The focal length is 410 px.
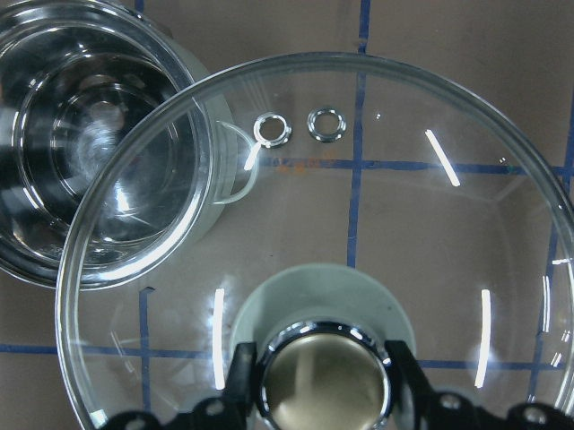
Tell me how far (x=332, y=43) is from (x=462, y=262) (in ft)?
0.943

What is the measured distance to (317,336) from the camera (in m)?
0.130

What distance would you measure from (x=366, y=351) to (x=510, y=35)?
44.2 cm

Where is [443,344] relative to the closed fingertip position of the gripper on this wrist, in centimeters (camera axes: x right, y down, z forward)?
(17.1, 9.9, 33.8)

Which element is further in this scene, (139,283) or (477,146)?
(139,283)

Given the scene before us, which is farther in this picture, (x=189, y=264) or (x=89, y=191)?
(x=189, y=264)

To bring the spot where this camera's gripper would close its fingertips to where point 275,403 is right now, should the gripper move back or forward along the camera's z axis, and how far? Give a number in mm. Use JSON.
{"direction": "back", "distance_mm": 31}

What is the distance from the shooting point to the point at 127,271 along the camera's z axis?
14.40 inches

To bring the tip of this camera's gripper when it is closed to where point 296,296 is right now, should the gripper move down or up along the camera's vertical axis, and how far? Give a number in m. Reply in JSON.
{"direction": "up", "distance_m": 0.030}

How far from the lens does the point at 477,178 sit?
0.459 meters

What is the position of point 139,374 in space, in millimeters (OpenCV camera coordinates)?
(-188, 199, 509)

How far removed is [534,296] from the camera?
48.3 centimetres

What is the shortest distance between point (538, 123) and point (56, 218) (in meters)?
0.518

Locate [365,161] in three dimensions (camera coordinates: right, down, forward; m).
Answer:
(0.082, -0.057, 0.464)

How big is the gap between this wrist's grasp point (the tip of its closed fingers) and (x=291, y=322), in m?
0.033

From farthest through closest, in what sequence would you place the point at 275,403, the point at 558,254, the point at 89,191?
the point at 558,254, the point at 89,191, the point at 275,403

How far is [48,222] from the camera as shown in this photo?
0.402m

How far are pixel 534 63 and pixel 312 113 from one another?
246 mm

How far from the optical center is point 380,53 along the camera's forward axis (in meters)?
0.446

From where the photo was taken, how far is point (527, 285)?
482mm

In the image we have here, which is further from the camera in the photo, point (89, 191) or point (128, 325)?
point (128, 325)

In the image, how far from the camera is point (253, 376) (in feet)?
0.460

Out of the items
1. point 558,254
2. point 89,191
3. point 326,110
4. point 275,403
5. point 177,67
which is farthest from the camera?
point 558,254

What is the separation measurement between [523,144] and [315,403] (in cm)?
14.4

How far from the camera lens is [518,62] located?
44.5 centimetres

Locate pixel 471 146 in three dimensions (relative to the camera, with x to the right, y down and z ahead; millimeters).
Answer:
(195, -72, 451)

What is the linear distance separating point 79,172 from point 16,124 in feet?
0.228
